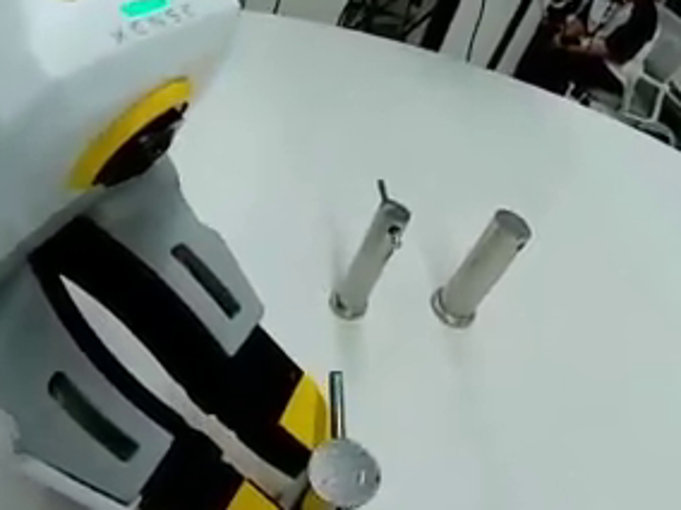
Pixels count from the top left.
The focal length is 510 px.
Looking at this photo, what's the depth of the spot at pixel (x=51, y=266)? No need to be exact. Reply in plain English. Maybe 4 inches.
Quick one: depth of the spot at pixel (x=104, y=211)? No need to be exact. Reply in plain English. About 5 inches.
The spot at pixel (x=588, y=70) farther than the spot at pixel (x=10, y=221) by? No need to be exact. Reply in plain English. About 73 inches.
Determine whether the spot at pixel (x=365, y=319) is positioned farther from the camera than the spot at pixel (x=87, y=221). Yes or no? Yes
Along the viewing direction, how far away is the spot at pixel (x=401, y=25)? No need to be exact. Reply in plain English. That's 86 inches.
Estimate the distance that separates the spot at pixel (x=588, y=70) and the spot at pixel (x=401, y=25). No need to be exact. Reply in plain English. Roughly 34 inches.
